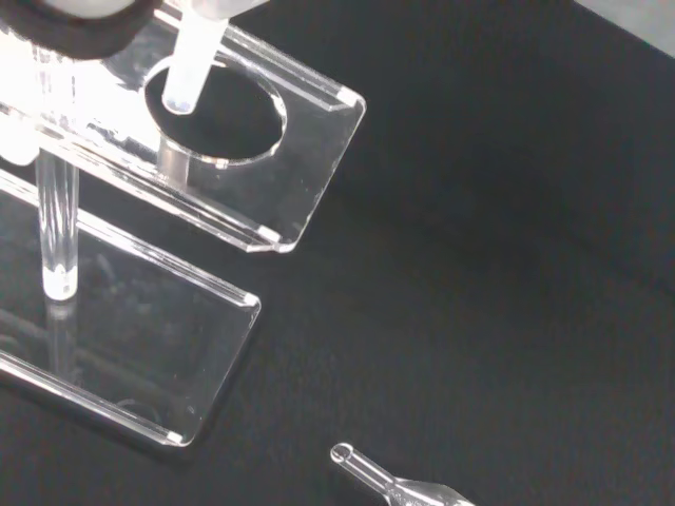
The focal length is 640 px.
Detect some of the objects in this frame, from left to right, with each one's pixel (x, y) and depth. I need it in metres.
clear glass tube: [57, 180], 0.269 m
clear acrylic rack: [103, 320], 0.349 m

